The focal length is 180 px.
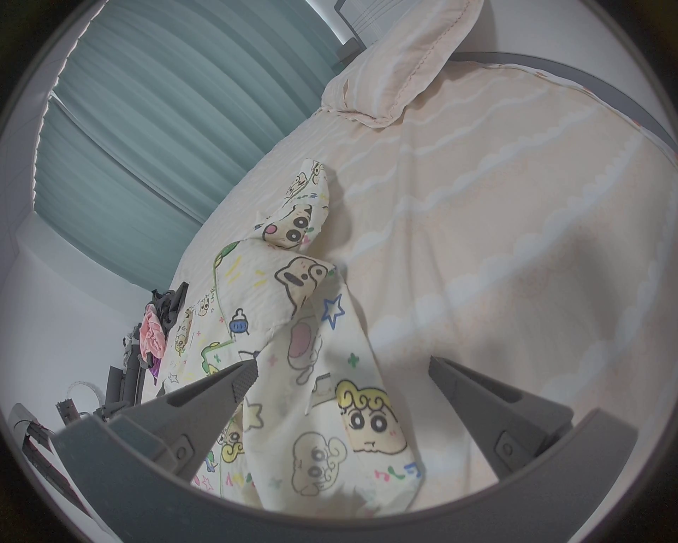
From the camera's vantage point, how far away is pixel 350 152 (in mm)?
251

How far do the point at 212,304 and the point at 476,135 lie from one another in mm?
452

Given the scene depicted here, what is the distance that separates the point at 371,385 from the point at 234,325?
0.097 metres

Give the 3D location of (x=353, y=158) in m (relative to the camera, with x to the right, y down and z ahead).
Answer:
(0.022, -0.161, 0.236)

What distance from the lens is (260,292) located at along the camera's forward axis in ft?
0.371

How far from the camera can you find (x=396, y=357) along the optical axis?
9.8 cm

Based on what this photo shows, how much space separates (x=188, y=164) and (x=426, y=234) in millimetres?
1721

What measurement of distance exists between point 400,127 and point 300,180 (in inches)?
6.88

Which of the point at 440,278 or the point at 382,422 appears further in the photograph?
the point at 440,278

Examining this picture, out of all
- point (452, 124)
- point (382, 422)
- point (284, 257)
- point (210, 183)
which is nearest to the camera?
point (382, 422)

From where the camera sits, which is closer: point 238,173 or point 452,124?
point 452,124

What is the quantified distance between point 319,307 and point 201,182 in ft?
5.516

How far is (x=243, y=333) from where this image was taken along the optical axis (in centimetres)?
11.1

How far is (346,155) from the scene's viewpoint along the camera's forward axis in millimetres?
253

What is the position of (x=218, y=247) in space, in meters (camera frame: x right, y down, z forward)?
(-0.345, -0.068, 0.464)

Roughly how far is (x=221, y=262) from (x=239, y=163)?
58.52 inches

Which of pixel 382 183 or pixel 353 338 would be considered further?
pixel 382 183

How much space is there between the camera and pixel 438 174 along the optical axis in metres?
0.144

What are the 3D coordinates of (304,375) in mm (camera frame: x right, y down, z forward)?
(-24, 72, 115)

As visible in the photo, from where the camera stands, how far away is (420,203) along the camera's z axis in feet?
0.456

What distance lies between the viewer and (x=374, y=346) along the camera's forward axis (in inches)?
4.22

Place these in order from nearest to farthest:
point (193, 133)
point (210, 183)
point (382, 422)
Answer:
point (382, 422), point (193, 133), point (210, 183)

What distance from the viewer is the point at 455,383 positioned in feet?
0.199
